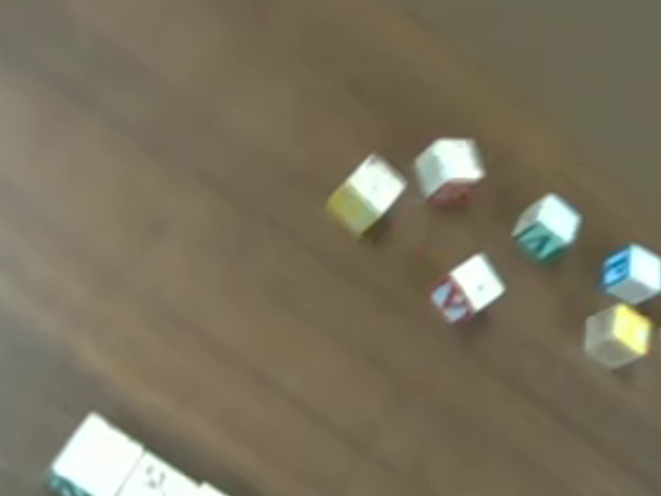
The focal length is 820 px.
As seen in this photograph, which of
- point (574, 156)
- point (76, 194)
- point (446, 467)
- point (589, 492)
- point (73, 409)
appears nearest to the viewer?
point (73, 409)

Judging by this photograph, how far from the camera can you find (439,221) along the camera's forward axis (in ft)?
1.826

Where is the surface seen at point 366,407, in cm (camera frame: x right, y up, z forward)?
(2.1, -9.1, 46.3)

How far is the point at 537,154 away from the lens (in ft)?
2.096

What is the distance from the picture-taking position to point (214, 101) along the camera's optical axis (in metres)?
0.512

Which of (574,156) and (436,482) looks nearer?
(436,482)

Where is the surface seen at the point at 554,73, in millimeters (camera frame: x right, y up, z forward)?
(170, 131, 618)

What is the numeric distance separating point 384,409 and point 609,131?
1.012 feet

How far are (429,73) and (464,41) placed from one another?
0.132ft

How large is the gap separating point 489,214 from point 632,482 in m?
0.208

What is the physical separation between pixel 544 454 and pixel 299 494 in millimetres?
177

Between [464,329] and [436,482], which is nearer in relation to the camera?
[436,482]

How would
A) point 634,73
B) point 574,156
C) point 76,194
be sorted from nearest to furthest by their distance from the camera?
1. point 76,194
2. point 634,73
3. point 574,156

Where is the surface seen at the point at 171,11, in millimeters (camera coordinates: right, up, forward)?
(-101, 151, 529)

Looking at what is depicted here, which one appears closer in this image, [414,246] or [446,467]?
[446,467]

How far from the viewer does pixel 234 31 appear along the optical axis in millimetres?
547

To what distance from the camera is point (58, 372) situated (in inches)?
15.38

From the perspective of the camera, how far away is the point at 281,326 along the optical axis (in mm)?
460

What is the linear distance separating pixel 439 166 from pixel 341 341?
0.146m

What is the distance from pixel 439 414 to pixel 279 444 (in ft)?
0.358

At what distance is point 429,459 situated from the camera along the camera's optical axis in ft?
1.529

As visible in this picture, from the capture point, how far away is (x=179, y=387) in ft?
1.363

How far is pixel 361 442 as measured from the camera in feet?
1.478
